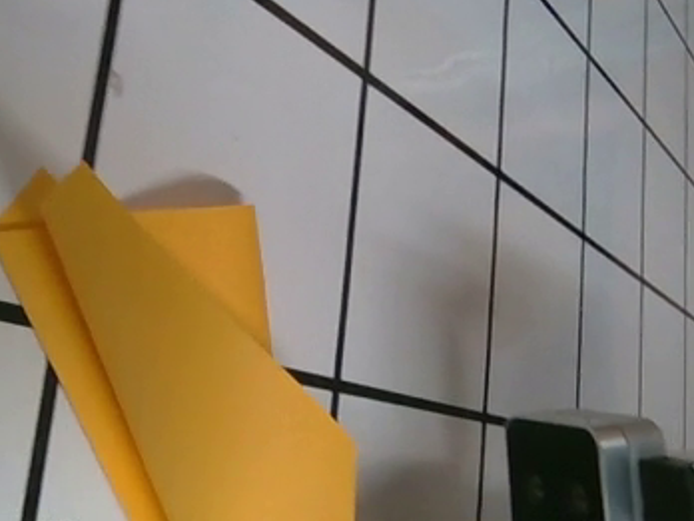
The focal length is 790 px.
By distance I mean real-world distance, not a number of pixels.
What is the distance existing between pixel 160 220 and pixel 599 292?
30.7 cm

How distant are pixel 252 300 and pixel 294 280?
0.022 metres

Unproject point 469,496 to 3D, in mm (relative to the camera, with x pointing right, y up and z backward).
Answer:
(45, -88, -302)

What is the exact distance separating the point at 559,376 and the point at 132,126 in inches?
10.46

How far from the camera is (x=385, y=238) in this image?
0.263 metres

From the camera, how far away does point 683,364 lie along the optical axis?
0.564 meters

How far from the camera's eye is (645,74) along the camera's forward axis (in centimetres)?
52.9

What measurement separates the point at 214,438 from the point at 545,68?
27.7cm

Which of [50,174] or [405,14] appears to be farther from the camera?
[405,14]

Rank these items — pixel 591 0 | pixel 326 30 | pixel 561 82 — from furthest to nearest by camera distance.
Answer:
pixel 591 0 > pixel 561 82 > pixel 326 30

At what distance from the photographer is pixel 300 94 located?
0.754ft

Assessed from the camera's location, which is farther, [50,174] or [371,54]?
[371,54]

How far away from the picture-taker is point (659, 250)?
1.750ft

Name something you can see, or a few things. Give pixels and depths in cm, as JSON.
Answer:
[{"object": "paper", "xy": [182, 392], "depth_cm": 17.1}]

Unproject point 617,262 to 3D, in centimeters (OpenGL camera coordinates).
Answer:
(14.7, -0.1, -46.0)

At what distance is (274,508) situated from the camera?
188 mm

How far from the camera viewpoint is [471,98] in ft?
1.059

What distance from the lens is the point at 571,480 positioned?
229 mm
